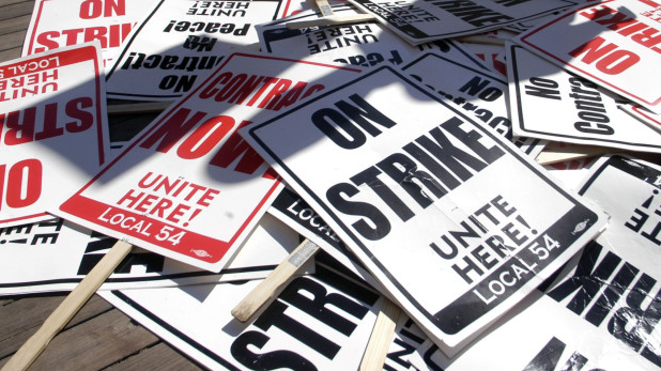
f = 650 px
I'd like the distance from the camera to the red and white sign at x=200, y=165.
Answer: 1.38 m
